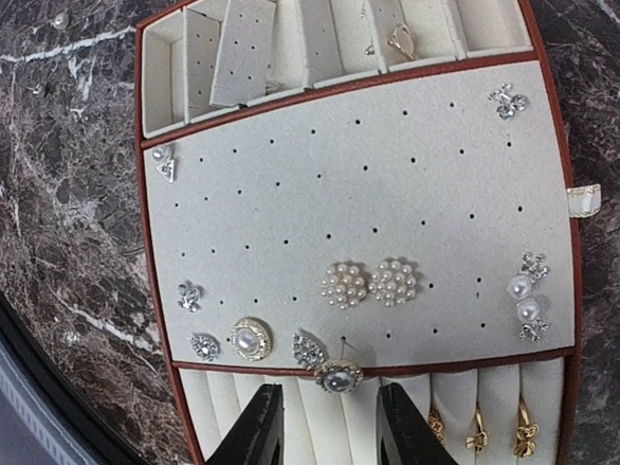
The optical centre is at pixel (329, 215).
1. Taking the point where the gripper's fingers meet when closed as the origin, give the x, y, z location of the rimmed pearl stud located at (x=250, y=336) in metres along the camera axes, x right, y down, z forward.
(-0.027, -0.011, 0.024)
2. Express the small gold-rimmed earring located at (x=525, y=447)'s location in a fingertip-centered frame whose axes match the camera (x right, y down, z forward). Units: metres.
(0.066, 0.026, -0.001)
